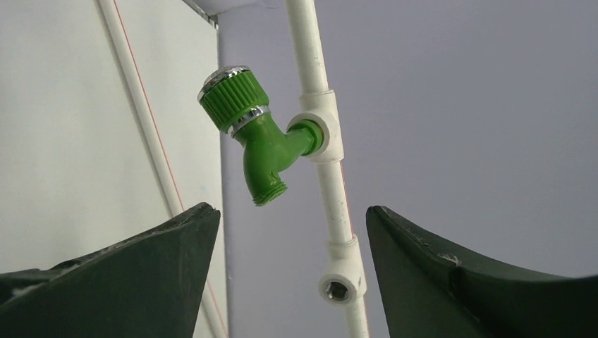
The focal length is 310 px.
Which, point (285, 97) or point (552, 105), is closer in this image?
point (552, 105)

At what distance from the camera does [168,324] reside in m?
0.09

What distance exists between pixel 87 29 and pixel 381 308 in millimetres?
740

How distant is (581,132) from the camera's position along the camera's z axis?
1.724 feet

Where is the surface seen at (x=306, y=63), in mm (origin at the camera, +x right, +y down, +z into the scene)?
(8, -88, 256)

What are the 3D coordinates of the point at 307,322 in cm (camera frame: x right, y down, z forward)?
(2.4, 35.3, 68.8)

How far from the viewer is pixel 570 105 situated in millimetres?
533

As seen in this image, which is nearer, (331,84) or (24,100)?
(24,100)

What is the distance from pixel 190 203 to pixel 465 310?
64.7 centimetres

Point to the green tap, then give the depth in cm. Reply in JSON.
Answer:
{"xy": [264, 151], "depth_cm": 17.2}

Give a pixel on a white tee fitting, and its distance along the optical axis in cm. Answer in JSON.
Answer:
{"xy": [333, 136], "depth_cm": 25.2}

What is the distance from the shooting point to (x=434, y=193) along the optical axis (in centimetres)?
61.3

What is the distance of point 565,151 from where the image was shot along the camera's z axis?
53.2 centimetres

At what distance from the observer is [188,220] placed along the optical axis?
0.11m

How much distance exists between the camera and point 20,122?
0.37 m

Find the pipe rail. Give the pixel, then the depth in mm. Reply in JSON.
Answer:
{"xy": [304, 42], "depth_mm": 252}

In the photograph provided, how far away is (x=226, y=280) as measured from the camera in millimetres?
748

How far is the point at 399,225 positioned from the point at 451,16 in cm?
67.8

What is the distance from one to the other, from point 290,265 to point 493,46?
62.5cm
